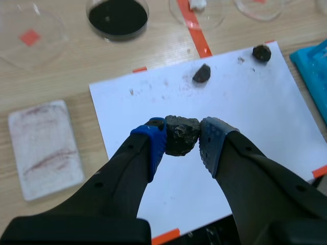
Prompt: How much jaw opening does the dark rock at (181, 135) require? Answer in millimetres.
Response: I'd estimate 23 mm.

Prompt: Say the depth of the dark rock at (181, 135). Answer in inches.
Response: The depth is 5.6 in.

